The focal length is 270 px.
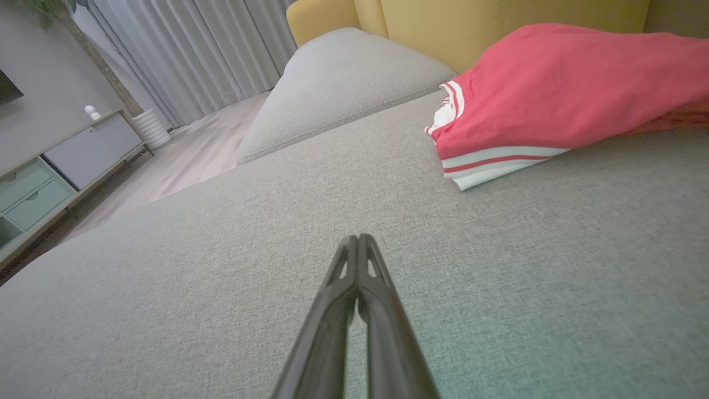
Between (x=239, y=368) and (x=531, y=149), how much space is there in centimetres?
24.4

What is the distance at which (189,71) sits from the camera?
10.474ft

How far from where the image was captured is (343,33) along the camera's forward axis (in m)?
1.786

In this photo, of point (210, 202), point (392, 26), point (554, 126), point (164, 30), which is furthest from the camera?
point (164, 30)

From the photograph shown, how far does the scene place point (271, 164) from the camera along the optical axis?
1.225 ft

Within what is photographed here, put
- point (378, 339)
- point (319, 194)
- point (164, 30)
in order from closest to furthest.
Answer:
point (378, 339), point (319, 194), point (164, 30)

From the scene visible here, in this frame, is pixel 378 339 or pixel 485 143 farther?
pixel 485 143

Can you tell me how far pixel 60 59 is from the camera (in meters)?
2.273

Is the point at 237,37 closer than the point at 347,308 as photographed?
No

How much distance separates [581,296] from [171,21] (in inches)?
163.54

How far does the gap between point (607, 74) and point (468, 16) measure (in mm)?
453

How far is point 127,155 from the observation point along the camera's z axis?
7.803 ft

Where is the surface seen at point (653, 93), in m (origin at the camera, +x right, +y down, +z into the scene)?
(0.198, -0.085, 0.169)

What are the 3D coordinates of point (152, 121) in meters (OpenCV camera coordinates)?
(-2.138, -1.051, 2.814)

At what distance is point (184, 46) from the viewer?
3.048 meters

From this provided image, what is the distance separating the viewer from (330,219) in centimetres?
22.9

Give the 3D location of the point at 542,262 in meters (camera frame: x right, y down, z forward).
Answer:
(0.105, 0.023, 0.152)

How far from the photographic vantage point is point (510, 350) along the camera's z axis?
5.05 inches

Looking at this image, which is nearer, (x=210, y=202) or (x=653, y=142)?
(x=653, y=142)

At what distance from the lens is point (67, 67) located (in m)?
2.325

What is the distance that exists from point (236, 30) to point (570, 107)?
3.788 metres

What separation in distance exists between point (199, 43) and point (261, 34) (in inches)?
28.68

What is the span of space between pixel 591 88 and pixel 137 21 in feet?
13.939
